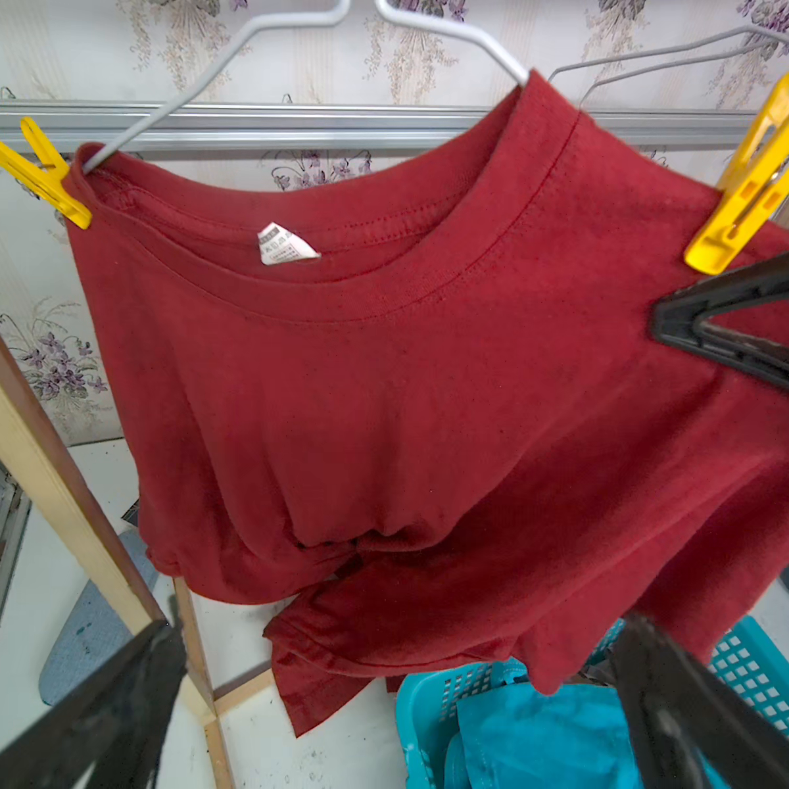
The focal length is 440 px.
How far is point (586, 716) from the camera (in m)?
0.33
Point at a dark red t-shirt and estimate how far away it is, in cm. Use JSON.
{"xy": [425, 409], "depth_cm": 22.8}
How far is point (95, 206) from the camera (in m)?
0.18
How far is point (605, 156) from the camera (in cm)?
14.6
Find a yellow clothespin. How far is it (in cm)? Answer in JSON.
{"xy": [41, 172], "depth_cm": 17.0}
